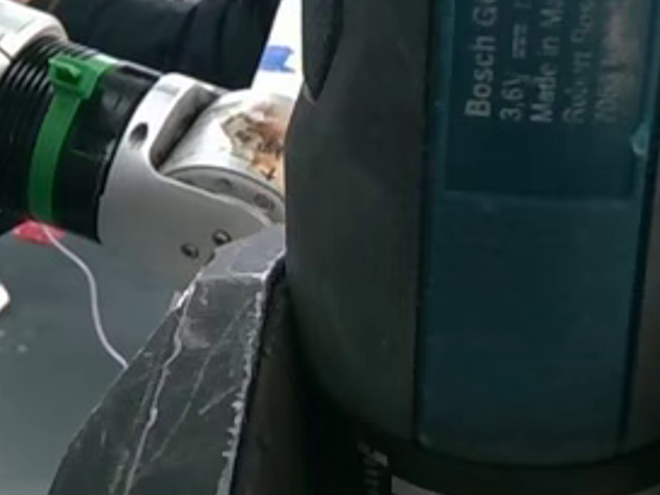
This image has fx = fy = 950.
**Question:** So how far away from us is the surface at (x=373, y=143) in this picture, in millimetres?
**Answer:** I'd say 64 millimetres.

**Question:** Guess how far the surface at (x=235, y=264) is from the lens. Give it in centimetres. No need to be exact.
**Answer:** That's 8 centimetres.

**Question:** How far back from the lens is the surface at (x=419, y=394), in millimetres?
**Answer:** The camera is 71 millimetres from the surface at (x=419, y=394).

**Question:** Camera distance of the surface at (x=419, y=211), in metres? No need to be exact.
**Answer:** It's 0.06 metres away.

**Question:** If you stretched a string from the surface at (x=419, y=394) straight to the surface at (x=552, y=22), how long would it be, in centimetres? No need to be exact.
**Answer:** Estimated: 3 centimetres.

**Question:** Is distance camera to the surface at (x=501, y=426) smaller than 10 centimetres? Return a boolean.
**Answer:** true

